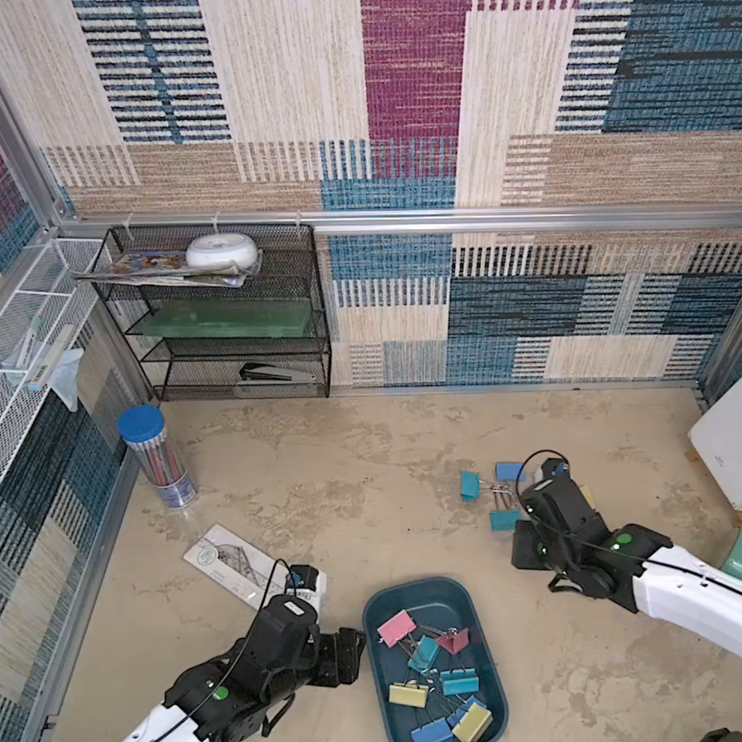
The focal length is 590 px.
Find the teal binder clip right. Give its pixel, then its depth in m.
(455, 681), 0.841 m
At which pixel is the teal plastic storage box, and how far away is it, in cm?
(440, 691), 84.4 cm
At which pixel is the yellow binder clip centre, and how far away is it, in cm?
(411, 693), 82.6 cm
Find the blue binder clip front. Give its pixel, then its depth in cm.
(430, 735), 80.4 cm
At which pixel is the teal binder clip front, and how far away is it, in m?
(423, 655), 0.859 m
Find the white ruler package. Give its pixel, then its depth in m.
(245, 567), 0.975 m
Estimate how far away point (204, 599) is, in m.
0.952
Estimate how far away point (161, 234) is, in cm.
94.5
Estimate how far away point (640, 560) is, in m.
0.588
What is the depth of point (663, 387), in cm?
125.4
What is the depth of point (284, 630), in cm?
61.8
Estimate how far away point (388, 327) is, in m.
1.152
